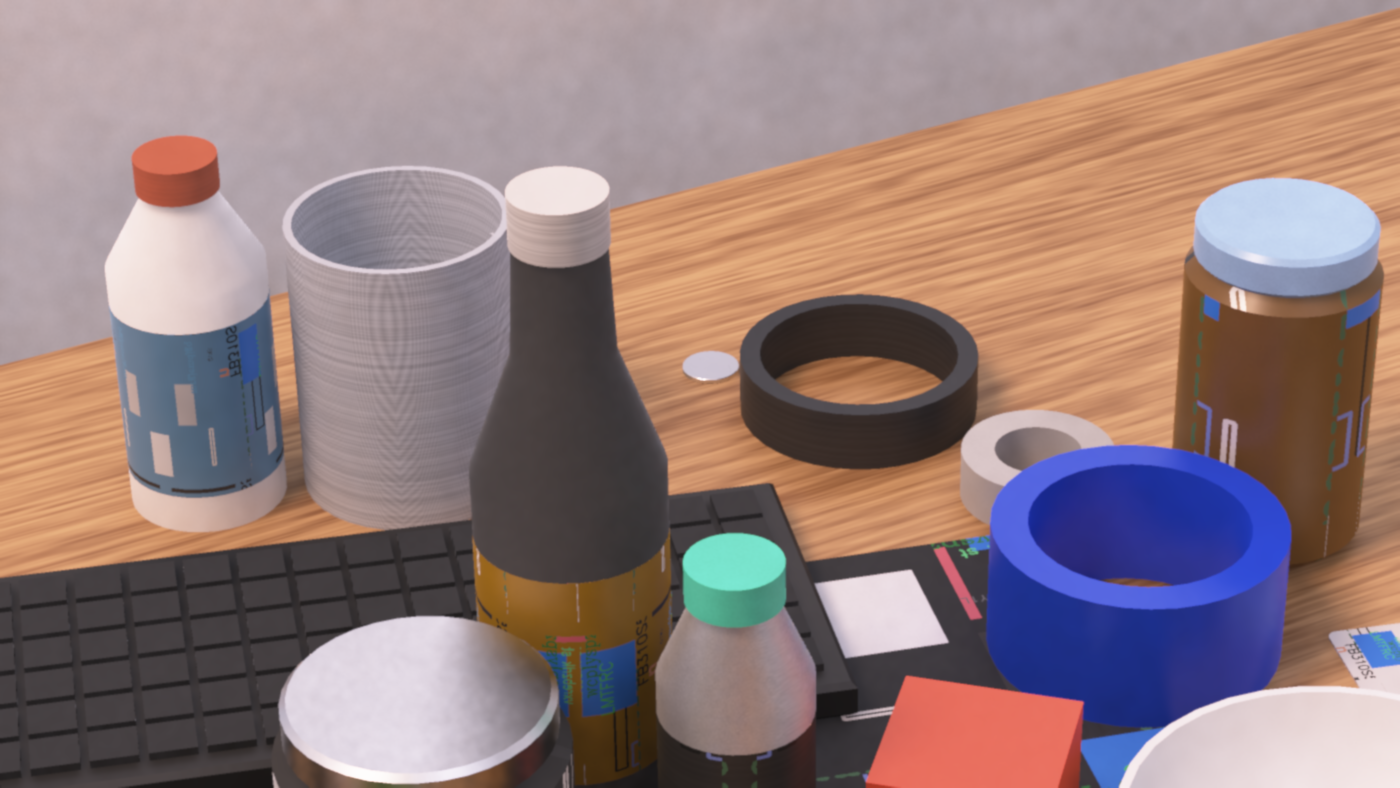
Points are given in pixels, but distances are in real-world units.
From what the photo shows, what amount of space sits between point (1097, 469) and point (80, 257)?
1.681 feet

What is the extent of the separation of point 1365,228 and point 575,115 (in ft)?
1.639

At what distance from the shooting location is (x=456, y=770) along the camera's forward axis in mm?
966

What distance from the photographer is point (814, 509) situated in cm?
126.4

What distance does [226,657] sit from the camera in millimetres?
1158

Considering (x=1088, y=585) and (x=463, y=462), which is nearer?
(x=1088, y=585)

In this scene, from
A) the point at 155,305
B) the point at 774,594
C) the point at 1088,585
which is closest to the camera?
the point at 774,594

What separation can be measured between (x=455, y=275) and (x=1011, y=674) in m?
0.240

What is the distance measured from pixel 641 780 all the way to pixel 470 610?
0.456 feet

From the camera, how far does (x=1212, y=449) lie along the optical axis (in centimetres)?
120.4

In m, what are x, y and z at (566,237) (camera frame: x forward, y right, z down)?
(0.975, -0.038, -0.045)

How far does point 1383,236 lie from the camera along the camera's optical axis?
1.436 metres

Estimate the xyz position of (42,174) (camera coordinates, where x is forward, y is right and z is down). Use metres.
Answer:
(1.465, -0.281, -0.094)

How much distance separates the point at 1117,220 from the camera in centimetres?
145.2

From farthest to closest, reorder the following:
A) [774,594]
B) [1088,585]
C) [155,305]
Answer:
[155,305]
[1088,585]
[774,594]

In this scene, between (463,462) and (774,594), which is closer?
(774,594)

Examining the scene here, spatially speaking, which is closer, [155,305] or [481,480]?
[481,480]

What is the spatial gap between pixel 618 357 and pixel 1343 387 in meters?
0.302

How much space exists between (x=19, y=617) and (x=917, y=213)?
1.492 feet

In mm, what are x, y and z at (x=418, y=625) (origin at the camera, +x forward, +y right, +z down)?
(1026, -84, 69)

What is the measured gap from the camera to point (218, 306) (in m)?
1.212

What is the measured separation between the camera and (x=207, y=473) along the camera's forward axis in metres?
1.244

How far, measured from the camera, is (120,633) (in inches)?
46.09
